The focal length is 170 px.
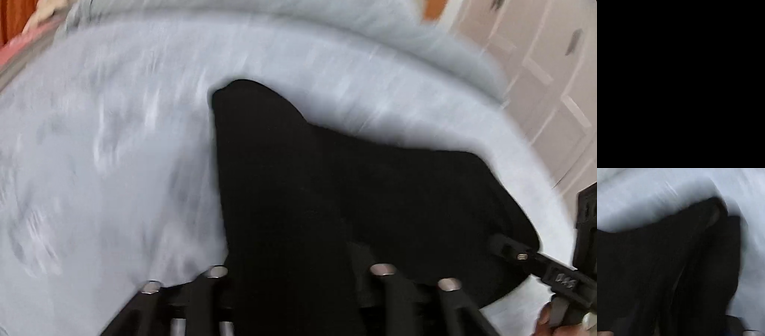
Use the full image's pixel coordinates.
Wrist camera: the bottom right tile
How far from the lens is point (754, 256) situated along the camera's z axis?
15.0cm

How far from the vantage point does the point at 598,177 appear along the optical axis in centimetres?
75.3

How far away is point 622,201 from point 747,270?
0.41m

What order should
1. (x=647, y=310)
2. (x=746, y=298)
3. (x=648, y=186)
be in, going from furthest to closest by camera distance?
(x=648, y=186) > (x=746, y=298) > (x=647, y=310)

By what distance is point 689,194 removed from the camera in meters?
0.28

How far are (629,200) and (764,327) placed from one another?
1.387 feet

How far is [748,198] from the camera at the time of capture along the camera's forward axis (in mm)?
208

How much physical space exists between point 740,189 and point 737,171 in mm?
72

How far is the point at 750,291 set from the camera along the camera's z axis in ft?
0.42

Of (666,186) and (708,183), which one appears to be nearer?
(708,183)

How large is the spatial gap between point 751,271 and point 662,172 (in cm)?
41.7

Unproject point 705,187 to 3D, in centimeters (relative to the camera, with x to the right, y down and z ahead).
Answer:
(4.4, -11.3, 27.5)

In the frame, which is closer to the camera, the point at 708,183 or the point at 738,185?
the point at 738,185

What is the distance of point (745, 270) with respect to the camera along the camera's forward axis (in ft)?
0.47

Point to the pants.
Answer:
[637, 269]

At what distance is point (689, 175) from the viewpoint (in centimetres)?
34.7

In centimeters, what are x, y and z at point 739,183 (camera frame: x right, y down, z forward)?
(9.3, -11.1, 24.0)

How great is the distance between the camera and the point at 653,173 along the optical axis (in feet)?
1.63
